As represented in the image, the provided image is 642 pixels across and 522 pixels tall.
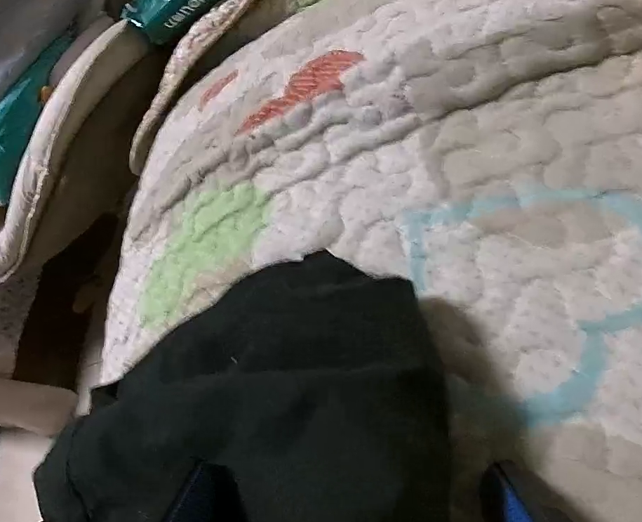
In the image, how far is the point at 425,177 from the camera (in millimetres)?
167

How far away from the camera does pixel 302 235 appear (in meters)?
0.188

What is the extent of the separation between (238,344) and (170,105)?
356mm

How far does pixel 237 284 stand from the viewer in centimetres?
16.7

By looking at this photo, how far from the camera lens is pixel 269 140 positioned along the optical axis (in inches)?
8.81

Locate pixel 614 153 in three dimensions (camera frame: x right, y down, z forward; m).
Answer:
(0.102, -0.044, 0.125)

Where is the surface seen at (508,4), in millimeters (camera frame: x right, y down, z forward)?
(79, -120, 156)

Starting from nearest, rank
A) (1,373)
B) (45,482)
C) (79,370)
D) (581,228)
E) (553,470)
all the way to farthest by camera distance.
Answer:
1. (553,470)
2. (581,228)
3. (45,482)
4. (1,373)
5. (79,370)

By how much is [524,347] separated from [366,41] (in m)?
0.203

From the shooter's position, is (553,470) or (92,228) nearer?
(553,470)

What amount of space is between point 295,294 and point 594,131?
0.415 feet

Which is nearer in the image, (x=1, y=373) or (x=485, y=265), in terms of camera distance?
(x=485, y=265)

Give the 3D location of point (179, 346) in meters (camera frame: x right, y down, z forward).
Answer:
(-0.058, 0.033, 0.167)

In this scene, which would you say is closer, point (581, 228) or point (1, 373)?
point (581, 228)

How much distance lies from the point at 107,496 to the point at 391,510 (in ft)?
0.367

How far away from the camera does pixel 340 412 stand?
105 millimetres

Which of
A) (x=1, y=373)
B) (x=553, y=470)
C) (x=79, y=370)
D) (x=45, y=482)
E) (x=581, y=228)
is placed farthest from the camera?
(x=79, y=370)

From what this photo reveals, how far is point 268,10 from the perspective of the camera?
1.227 feet

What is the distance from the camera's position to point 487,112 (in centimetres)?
16.3

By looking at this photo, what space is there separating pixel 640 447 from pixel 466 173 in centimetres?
11.4

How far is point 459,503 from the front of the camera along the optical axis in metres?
0.105

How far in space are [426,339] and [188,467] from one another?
0.075 meters

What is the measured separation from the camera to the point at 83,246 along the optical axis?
111.9cm
